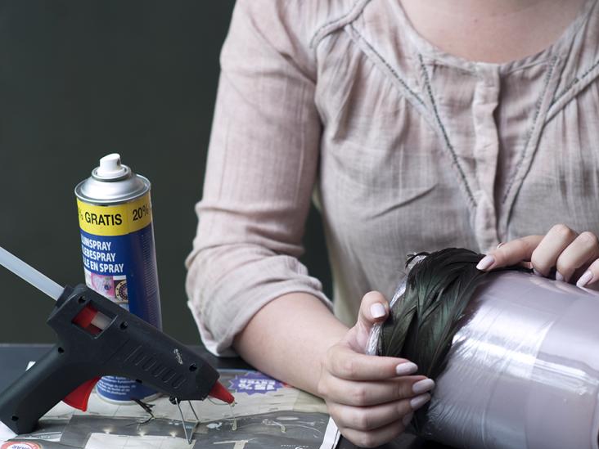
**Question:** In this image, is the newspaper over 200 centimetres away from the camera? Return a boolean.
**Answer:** false

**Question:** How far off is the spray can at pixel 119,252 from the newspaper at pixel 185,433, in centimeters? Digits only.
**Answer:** 16

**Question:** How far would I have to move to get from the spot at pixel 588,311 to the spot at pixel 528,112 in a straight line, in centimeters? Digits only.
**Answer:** 39

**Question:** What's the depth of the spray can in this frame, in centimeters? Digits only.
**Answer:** 120

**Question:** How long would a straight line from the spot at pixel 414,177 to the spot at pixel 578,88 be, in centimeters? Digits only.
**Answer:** 18

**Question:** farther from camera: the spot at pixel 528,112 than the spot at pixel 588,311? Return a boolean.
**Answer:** true

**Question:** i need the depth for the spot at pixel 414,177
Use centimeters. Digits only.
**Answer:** 144

